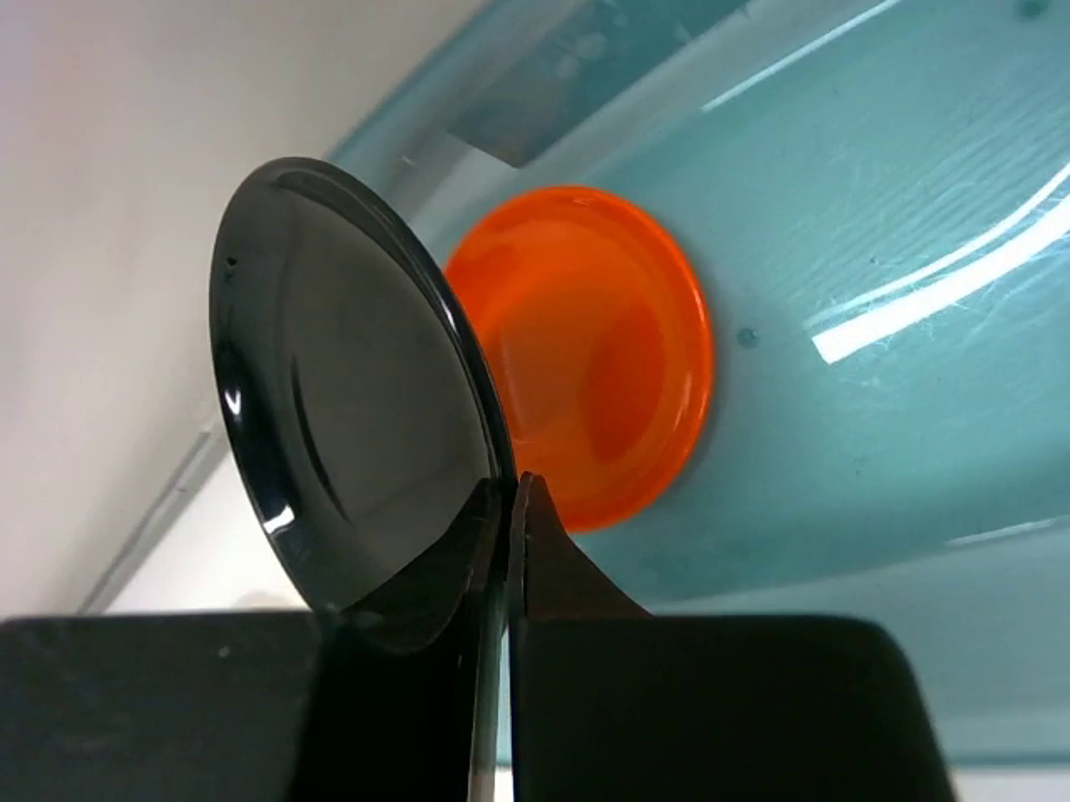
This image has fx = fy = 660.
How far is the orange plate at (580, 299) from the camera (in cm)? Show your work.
Real size ~ 14.0 cm
Opposite edges: (539, 190), (654, 499)
Size in the image = sqrt((654 - 539)**2 + (499 - 190)**2) = 330 px
Distance from the camera = focal length * real size / size in the image = 660 * 14.0 / 330 = 28.0 cm
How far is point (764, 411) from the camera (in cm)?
25.6
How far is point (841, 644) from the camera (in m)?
0.03
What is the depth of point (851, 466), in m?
0.24
